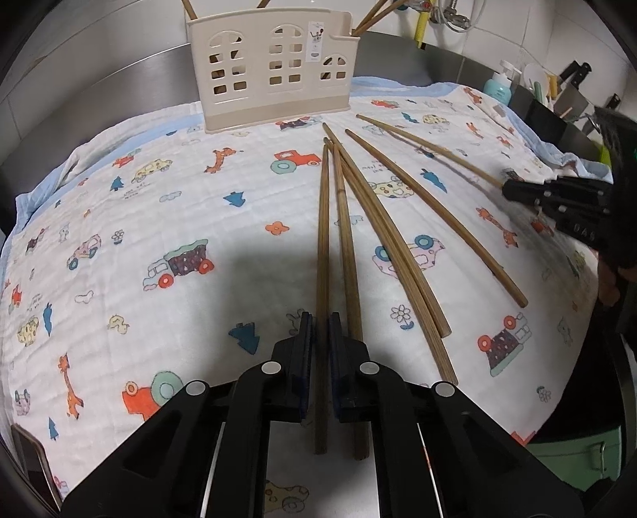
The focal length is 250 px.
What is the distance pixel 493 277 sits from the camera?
15.2 centimetres

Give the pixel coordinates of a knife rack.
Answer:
[569,92]

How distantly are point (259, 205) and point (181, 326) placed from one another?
0.101 meters

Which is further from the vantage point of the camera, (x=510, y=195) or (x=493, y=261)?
(x=510, y=195)

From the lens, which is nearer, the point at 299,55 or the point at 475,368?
the point at 475,368

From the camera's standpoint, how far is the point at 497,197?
0.685 feet

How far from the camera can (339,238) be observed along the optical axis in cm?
16.3

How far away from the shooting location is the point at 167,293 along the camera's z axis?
0.131m

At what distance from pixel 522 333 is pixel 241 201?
0.765 feet

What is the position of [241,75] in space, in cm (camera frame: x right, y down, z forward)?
(-8.4, -19.1, 19.6)

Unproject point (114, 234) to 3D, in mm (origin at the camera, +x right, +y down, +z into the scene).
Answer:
(-175, -20, 152)

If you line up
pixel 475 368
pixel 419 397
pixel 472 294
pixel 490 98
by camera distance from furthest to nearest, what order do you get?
pixel 490 98, pixel 472 294, pixel 475 368, pixel 419 397

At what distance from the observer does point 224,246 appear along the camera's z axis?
0.153m

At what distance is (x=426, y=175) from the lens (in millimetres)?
211

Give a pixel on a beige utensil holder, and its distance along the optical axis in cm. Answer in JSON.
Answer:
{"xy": [275, 68], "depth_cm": 20.2}

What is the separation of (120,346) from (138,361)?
0.018m

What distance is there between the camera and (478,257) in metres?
0.161

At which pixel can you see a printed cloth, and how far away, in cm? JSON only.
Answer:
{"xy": [139, 223], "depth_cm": 16.0}

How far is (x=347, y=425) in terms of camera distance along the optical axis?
100 mm

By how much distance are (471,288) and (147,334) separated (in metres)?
0.210
